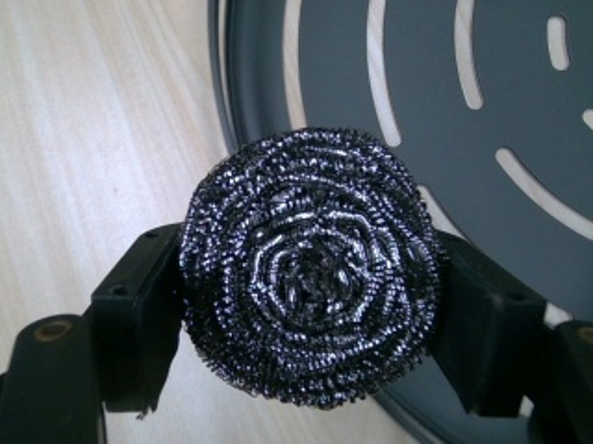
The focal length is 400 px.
Jaw opening for the round steel wool scourer near (314, 254)?
Approx. 1.8 in.
Depth to the round steel wool scourer near (314, 254), please.
Approx. 2.6 in.
